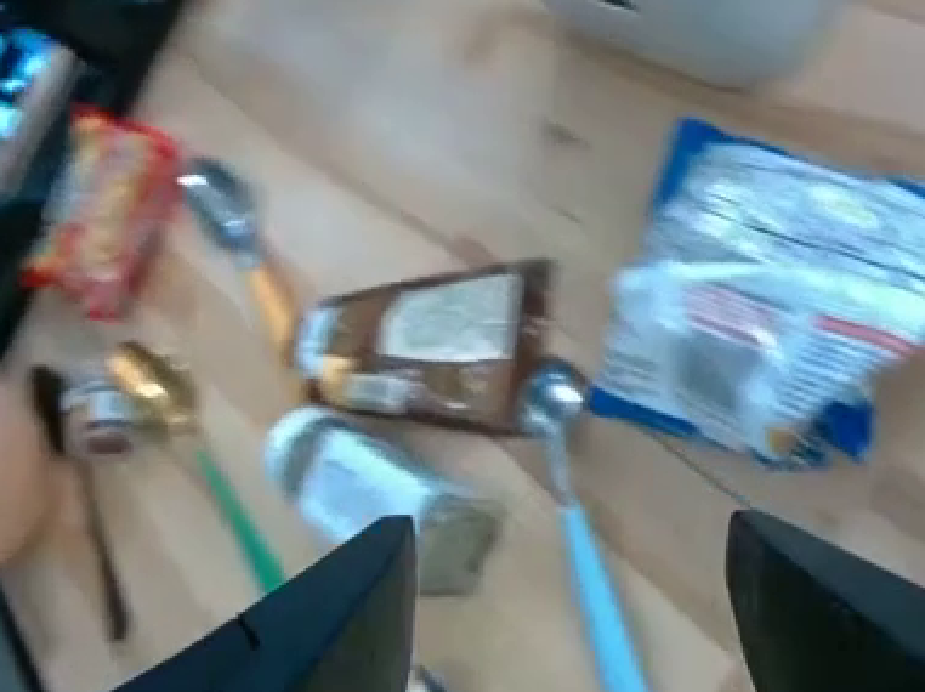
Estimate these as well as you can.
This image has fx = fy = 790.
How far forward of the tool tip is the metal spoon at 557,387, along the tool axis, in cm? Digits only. 21.7
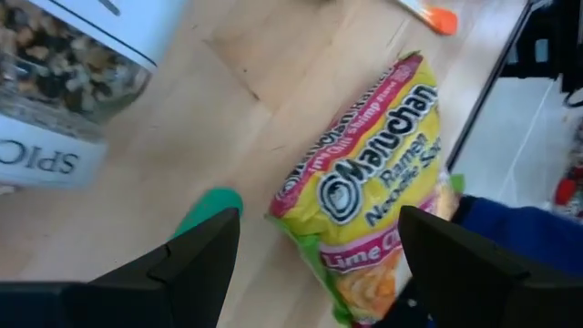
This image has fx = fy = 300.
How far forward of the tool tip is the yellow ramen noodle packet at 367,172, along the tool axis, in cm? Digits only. 2.6
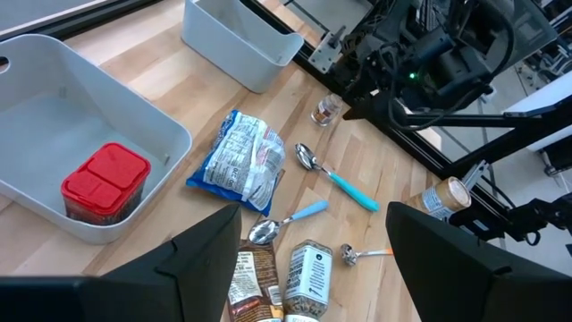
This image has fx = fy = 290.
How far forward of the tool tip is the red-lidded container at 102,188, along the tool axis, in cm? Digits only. 12.9
